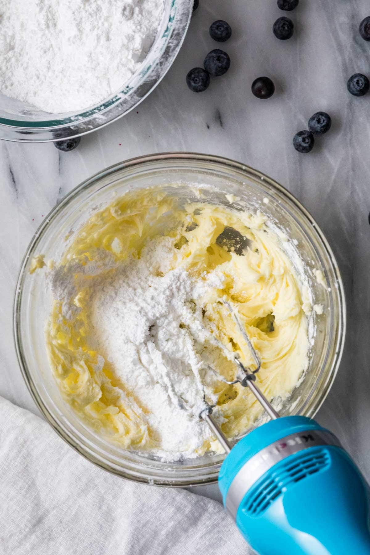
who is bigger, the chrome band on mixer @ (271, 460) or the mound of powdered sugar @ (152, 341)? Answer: The mound of powdered sugar
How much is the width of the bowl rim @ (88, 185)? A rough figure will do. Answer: 9 inches
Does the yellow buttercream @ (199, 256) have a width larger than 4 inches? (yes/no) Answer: Yes
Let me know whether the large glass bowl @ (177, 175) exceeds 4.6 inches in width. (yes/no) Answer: Yes
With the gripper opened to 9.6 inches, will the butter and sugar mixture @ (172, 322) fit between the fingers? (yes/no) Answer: Yes
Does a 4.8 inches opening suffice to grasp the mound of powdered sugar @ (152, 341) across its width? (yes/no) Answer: Yes
